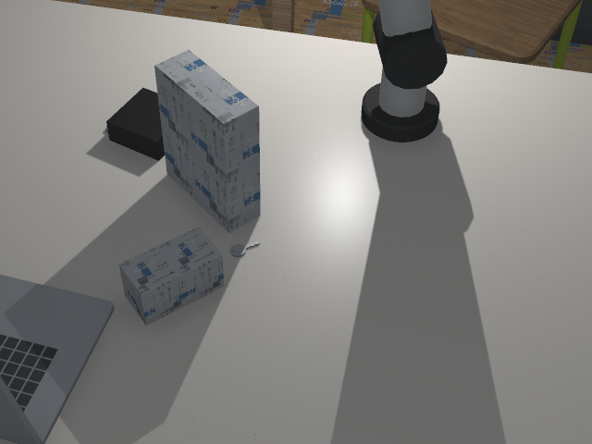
Which is at a greater distance from the camera, the spot at <161, 172> or the spot at <491, 332>? Format: JSON
Answer: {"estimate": "spot at <161, 172>"}
Can you tell how far the box near <172, 275> is from the camera in cm? Format: JSON
Answer: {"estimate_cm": 123}
Tell me how far into the scene the key near <241, 249> sits, measured from the camera. Measure in cm. Format: JSON
Answer: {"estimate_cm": 135}
Camera-to-spot at <423, 112> range in cm? Format: JSON
Answer: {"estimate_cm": 152}
What's the camera depth reading for the spot at <223, 208> in cm? Format: JSON
Answer: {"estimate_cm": 135}
Where along the depth axis is the spot at <537, 268>, counting from the camera in cm? Format: JSON
Answer: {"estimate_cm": 134}
When you look at this photo, can you tell me which of the two, the spot at <52, 313> or the spot at <402, 101>, is positioned farther away from the camera that took it? Format: JSON
Answer: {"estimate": "spot at <402, 101>"}
